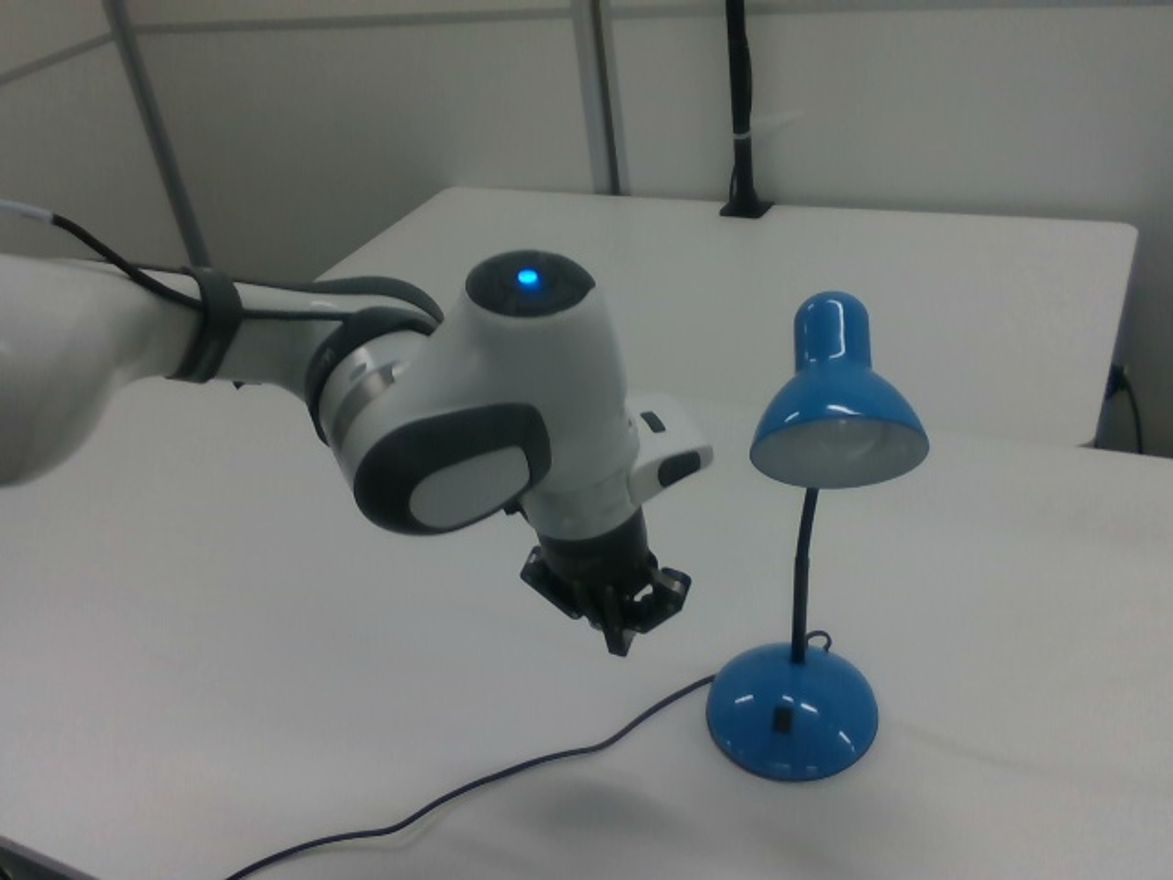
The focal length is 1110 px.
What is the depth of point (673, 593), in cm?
78.0
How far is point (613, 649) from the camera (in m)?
0.85
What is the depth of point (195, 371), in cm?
63.6
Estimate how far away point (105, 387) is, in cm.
51.5
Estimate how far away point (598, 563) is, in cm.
73.5
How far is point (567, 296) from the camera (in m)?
0.60
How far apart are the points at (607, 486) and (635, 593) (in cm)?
13.4
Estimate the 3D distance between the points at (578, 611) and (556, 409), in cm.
25.1
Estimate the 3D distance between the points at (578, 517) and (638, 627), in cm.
15.7
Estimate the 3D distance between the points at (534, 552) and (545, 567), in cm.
1.7
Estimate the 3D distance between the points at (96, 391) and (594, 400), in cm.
26.0
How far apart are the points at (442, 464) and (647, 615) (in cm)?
26.1
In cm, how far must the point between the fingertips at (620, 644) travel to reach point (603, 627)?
3.7
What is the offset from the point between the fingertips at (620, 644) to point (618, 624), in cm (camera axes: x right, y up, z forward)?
-0.3, 2.3, -4.5
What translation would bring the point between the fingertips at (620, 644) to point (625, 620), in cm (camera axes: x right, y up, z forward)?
0.3, 2.6, -4.5
